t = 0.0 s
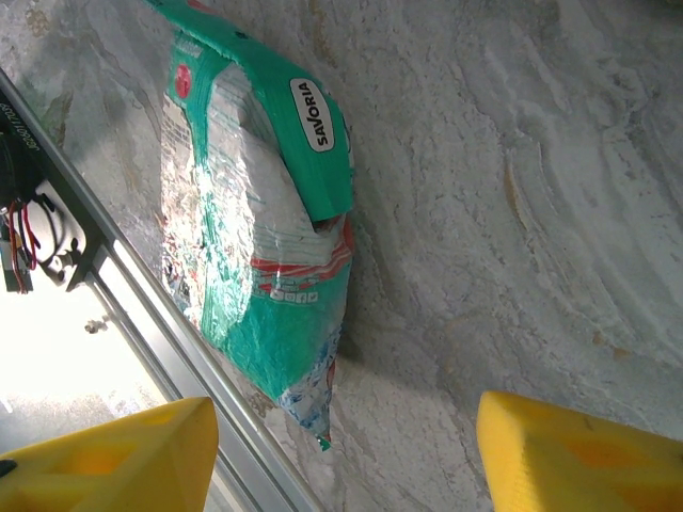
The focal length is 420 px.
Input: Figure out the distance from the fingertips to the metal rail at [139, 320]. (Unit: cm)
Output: 22.5 centimeters
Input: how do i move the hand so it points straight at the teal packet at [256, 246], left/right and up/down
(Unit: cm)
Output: left: 2.8 centimeters and up: 1.9 centimeters
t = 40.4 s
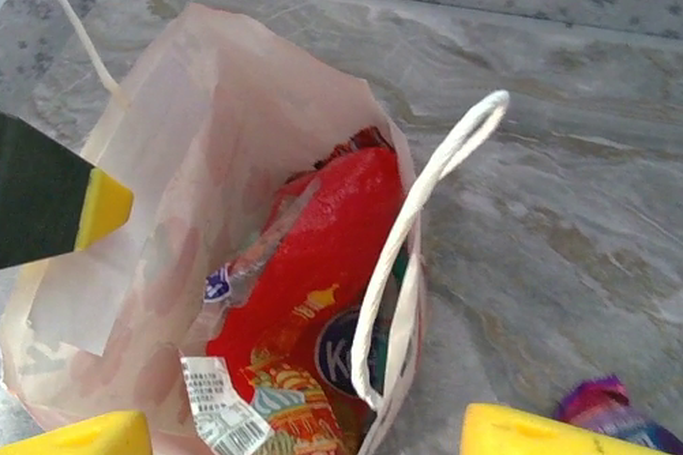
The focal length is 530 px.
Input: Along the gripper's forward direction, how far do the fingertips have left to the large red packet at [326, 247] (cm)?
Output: 16.1 centimeters
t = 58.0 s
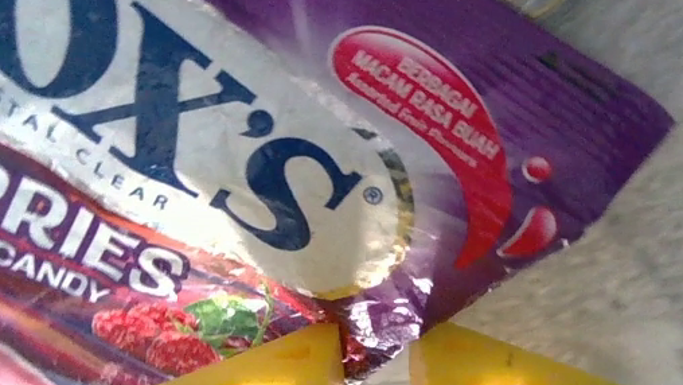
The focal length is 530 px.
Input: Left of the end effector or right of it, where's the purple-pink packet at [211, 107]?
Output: left
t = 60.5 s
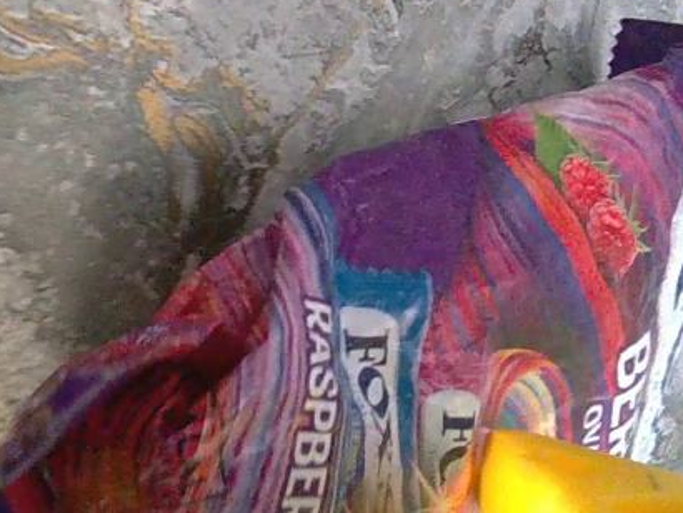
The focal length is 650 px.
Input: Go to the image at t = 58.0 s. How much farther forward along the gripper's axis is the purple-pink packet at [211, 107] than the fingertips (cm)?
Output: 0.8 centimeters
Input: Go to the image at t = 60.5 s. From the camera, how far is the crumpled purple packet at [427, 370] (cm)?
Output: 8.1 centimeters
